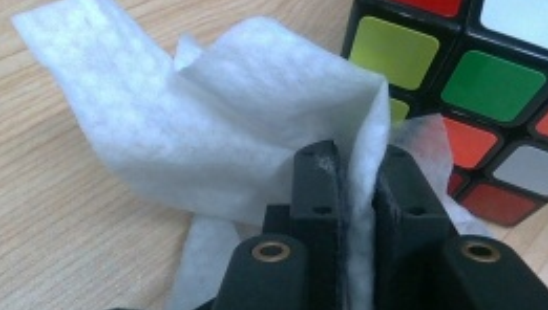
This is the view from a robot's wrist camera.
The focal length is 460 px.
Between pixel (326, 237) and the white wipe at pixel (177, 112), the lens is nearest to pixel (326, 237).
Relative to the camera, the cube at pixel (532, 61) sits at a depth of 7.2 cm.
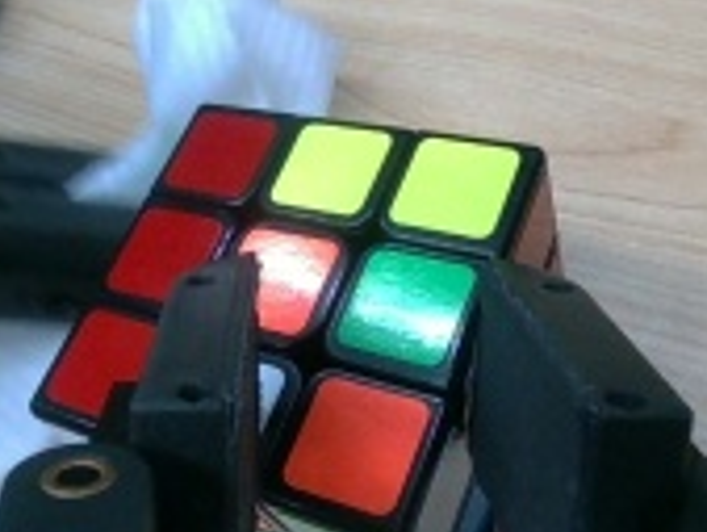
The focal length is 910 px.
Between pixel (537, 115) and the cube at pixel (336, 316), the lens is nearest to the cube at pixel (336, 316).
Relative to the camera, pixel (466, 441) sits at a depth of 9.6 cm.
